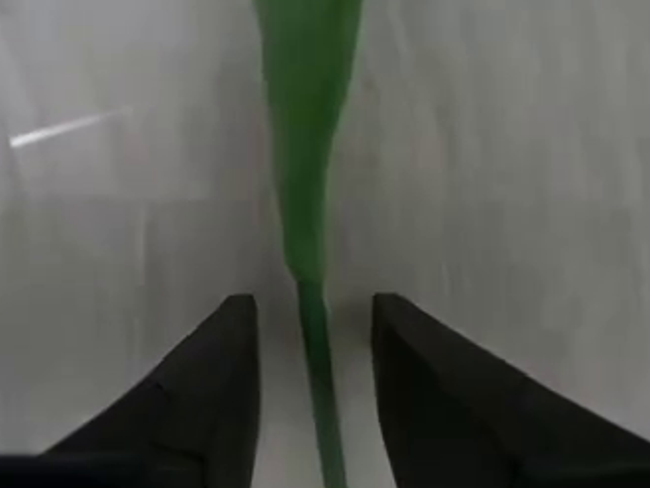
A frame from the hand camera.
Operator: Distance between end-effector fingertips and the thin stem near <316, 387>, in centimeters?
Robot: about 1.1 centimeters
